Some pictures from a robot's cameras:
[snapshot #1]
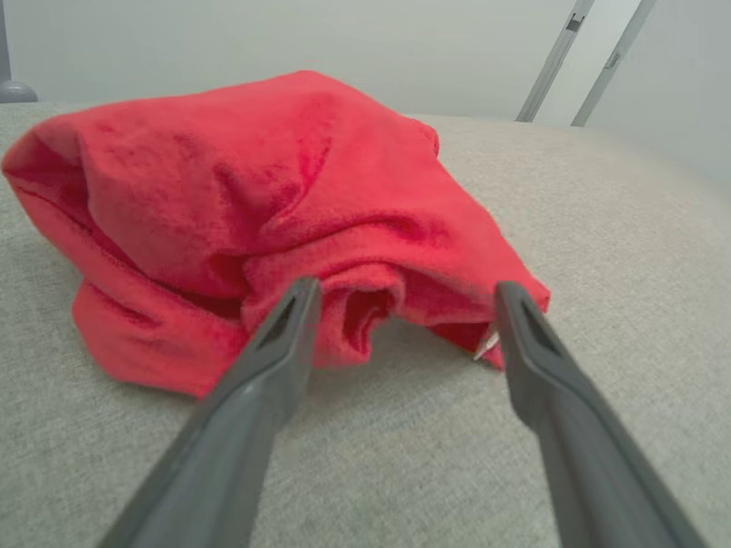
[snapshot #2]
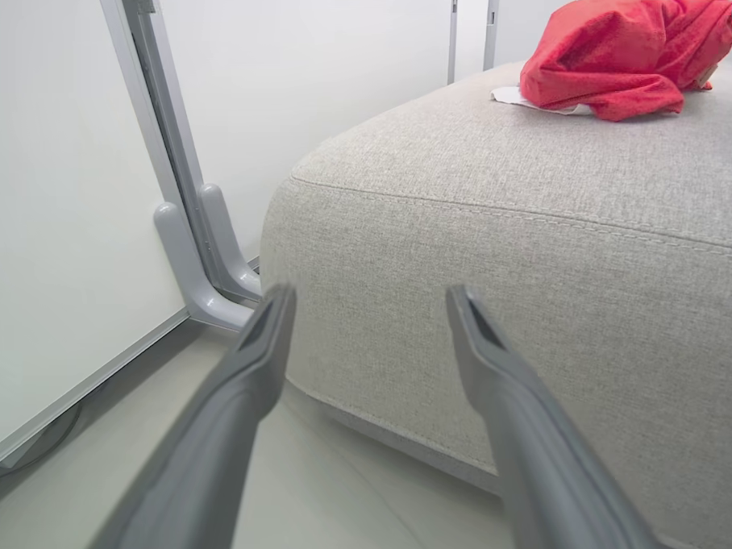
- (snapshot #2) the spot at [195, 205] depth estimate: 590 mm
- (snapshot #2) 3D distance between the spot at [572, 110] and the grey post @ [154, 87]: 483 mm
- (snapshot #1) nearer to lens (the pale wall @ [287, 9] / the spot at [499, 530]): the spot at [499, 530]
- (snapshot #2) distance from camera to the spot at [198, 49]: 528 mm
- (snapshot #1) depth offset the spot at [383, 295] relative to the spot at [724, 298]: -202 mm
